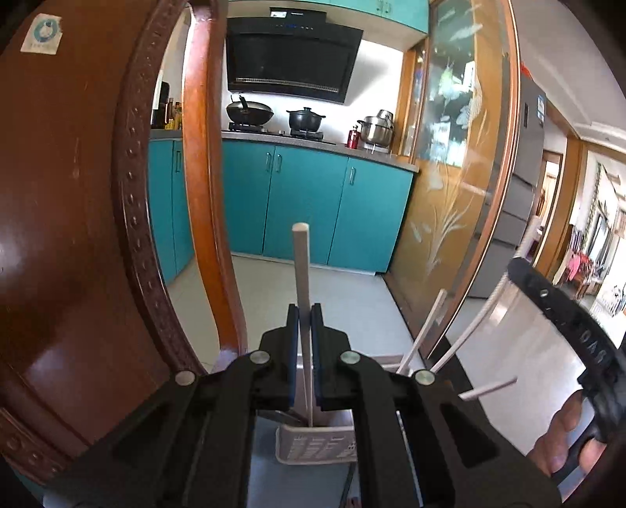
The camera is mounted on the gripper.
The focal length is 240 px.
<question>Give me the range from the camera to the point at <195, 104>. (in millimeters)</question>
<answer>171</answer>
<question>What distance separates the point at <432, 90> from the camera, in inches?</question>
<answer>43.7</answer>
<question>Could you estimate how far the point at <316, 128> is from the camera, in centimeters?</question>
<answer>144.1</answer>
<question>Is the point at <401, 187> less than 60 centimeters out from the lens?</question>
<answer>No</answer>
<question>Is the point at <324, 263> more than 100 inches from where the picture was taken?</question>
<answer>No</answer>
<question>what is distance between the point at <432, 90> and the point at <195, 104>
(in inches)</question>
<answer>62.6</answer>
